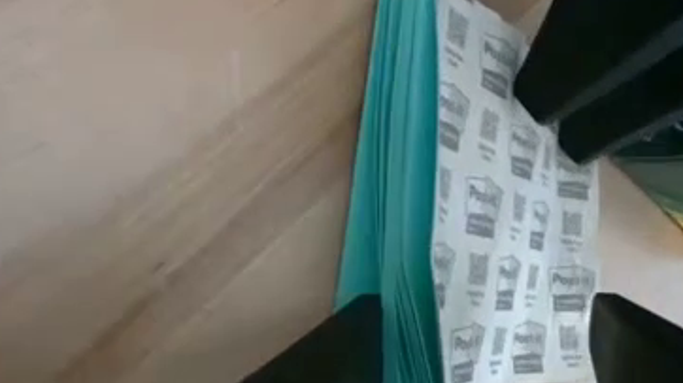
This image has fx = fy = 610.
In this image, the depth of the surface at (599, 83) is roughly 12 centimeters.
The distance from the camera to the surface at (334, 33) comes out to 10 centimeters.
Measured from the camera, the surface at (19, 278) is 8 centimeters away.
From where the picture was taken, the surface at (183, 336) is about 9 centimeters away.
